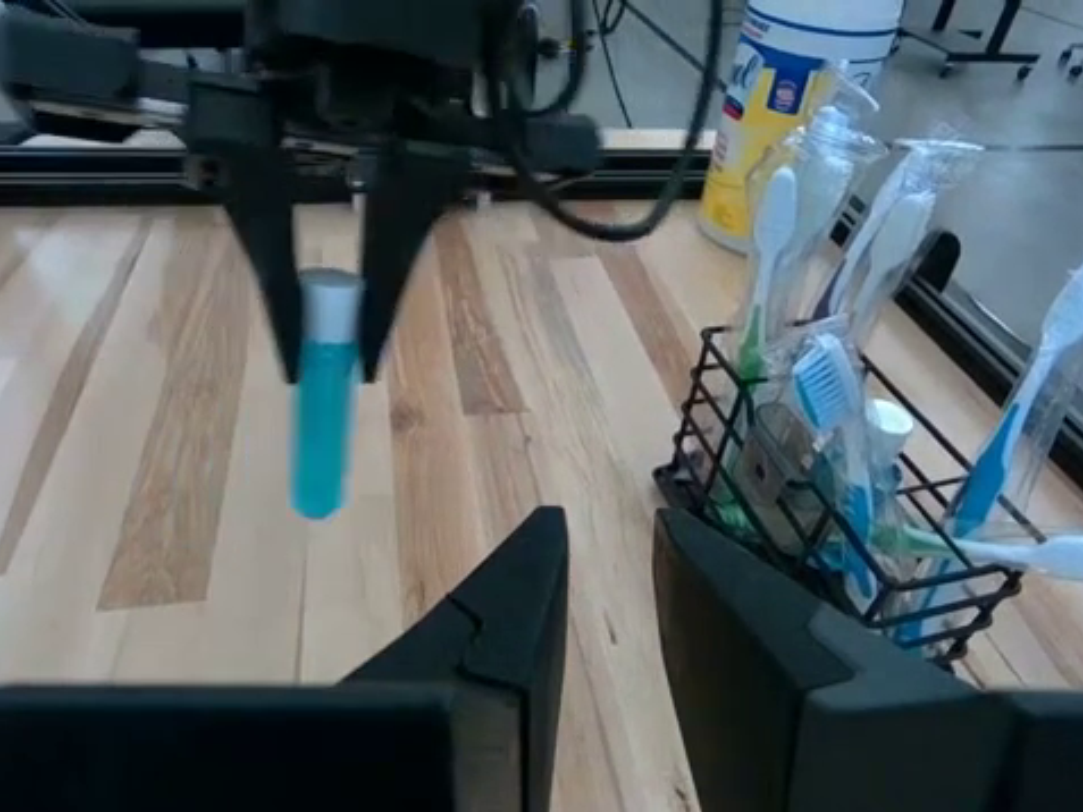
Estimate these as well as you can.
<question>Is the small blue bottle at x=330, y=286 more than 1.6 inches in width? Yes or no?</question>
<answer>no</answer>
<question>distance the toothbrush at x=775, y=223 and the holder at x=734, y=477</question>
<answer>about 4.7 inches</answer>
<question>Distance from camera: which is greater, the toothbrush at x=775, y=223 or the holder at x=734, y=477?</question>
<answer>the holder</answer>
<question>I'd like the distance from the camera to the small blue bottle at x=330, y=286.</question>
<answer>about 9.5 inches</answer>
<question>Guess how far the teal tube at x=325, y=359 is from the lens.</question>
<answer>about 9.8 inches</answer>
